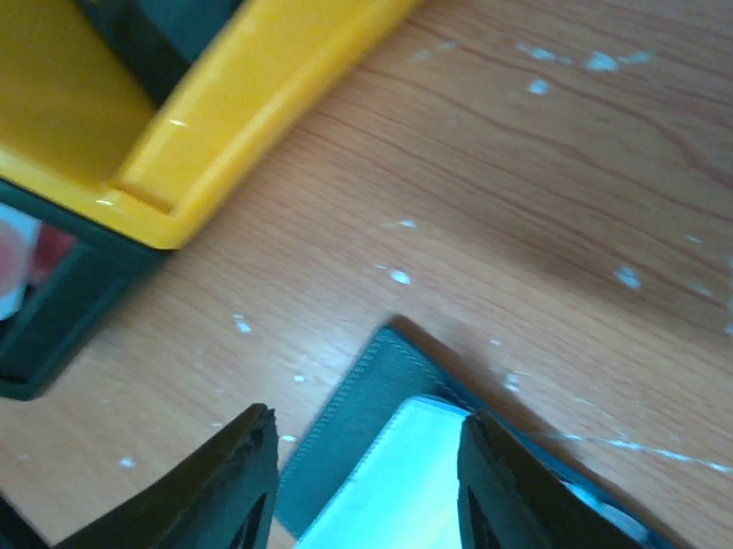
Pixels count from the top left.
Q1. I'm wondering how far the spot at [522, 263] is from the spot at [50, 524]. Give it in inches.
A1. 12.4

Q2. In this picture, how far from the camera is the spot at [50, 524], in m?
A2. 0.269

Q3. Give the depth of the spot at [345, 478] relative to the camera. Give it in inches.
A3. 6.7

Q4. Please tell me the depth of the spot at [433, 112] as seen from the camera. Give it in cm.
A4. 14.1

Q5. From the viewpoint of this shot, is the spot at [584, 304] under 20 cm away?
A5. yep

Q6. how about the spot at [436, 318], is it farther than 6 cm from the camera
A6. yep

